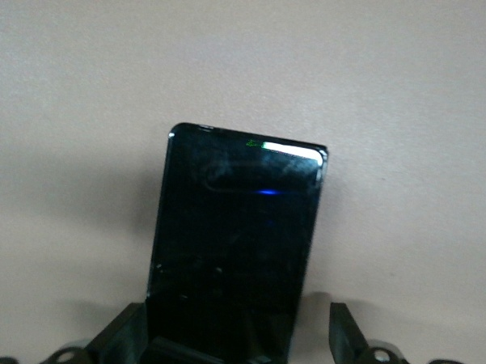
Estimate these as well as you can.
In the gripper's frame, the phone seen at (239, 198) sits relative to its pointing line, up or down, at 0.061 m up.
